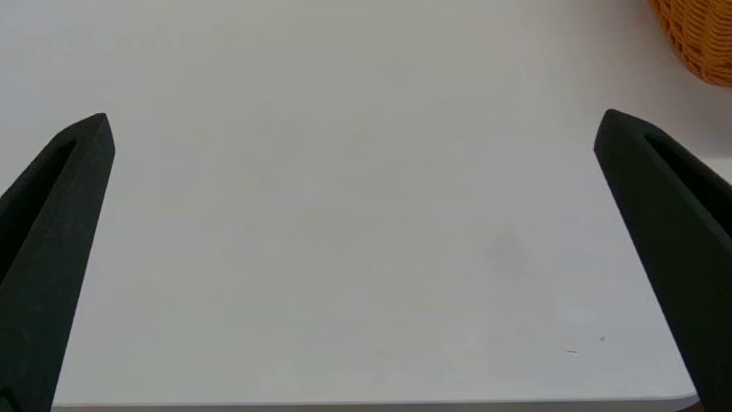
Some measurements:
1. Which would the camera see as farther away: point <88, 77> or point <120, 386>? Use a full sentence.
From the camera's viewpoint, the farther of point <88, 77> and point <120, 386> is point <88, 77>.
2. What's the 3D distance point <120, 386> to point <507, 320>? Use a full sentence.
The segment joining point <120, 386> and point <507, 320> has a length of 0.179 metres.
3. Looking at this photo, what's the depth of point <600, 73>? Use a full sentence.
Point <600, 73> sits 0.430 metres from the camera.
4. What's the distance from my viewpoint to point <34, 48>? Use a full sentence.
Point <34, 48> lies at roughly 0.423 metres from the camera.
